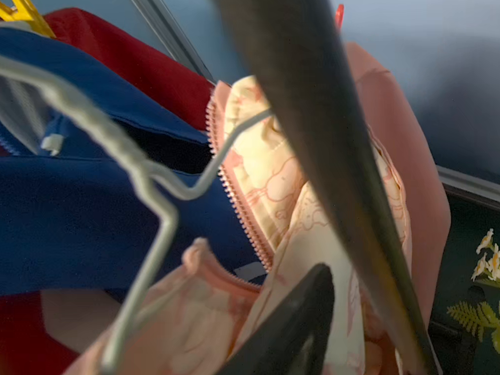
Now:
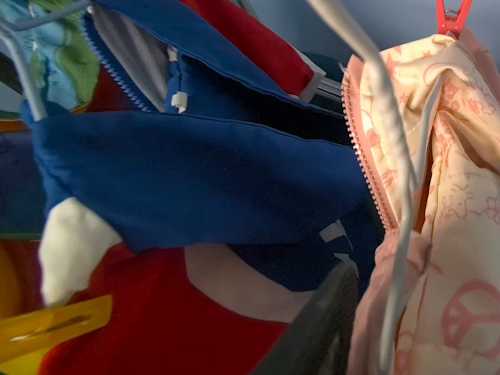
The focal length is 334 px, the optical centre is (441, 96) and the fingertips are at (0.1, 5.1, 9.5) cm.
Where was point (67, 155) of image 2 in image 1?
out of view
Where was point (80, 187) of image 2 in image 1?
out of view
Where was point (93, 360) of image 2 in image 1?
out of view
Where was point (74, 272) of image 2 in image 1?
out of view
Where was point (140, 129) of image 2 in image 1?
out of view
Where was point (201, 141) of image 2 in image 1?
[67, 182]
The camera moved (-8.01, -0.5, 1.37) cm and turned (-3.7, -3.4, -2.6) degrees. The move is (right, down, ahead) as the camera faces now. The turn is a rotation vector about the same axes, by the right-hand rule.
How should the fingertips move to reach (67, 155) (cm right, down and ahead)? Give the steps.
In image 1: out of view, so can't triangulate
Depth ≈ 18.6 cm
Right of the camera ≈ -20.9 cm
Down from the camera ≈ 3.1 cm
From the fingertips = (right, down, depth) - fingertips = (-20.9, 3.1, 18.6) - (0.1, 5.1, 9.5) = (-21.0, -2.0, 9.1) cm
Between the fingers? no
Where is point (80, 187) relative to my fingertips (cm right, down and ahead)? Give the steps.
In image 1: out of view, so can't triangulate
Depth ≈ 18.5 cm
Right of the camera ≈ -20.1 cm
Down from the camera ≈ 4.7 cm
From the fingertips = (right, down, depth) - fingertips = (-20.1, 4.7, 18.5) - (0.1, 5.1, 9.5) = (-20.2, -0.4, 9.0) cm
Between the fingers? no
